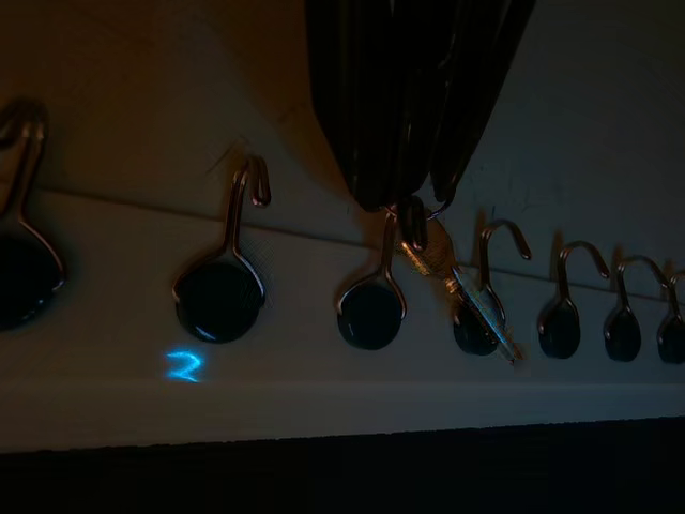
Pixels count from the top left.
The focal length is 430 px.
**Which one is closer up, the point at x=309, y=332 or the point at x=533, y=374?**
The point at x=309, y=332.

